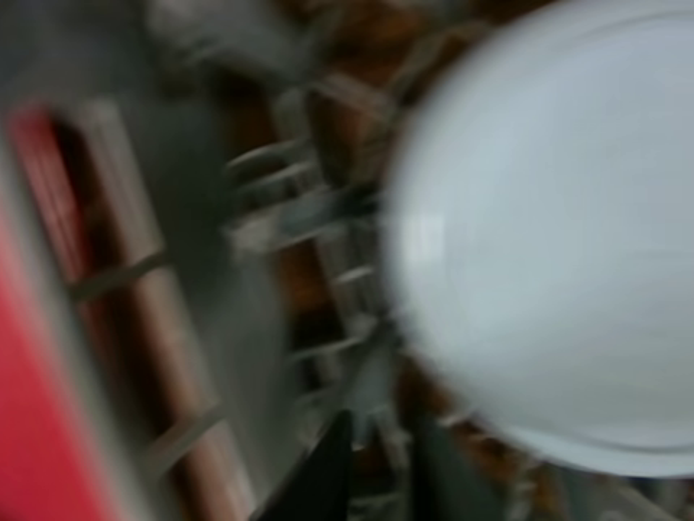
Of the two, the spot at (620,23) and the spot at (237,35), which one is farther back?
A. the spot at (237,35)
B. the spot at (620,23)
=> A
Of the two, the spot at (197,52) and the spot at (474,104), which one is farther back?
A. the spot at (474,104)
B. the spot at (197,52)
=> B
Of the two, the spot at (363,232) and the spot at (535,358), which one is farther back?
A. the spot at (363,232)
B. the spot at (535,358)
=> A
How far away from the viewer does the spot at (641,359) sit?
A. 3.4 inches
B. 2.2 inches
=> A
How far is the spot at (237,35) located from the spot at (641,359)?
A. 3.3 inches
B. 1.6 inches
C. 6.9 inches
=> C
